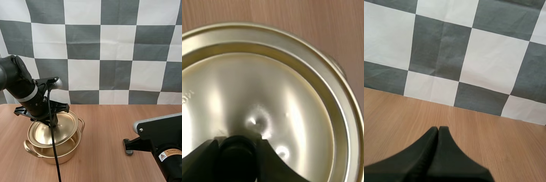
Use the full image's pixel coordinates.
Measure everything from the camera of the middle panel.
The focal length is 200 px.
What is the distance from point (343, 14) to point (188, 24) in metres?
0.21

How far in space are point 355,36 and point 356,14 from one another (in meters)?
0.03

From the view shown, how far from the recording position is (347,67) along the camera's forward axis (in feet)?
0.94

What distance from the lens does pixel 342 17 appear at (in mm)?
293

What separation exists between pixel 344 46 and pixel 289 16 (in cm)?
8.7

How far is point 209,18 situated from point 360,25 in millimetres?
210

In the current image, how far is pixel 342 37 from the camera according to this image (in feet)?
0.95

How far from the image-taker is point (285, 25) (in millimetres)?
269

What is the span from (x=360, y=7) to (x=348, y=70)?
0.10m

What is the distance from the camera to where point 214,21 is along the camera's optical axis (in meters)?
0.25

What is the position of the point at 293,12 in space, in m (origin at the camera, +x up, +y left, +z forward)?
(0.105, -0.028, 0.275)

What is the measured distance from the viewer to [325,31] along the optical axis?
11.16 inches

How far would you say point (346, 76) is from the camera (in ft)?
0.93

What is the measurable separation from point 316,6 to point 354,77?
0.11 meters

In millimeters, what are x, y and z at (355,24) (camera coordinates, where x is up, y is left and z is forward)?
(95, -117, 296)

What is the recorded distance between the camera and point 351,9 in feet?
0.97

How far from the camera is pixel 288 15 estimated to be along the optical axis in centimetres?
27.2

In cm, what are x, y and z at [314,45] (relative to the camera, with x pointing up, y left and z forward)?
(6.1, -5.6, 27.7)
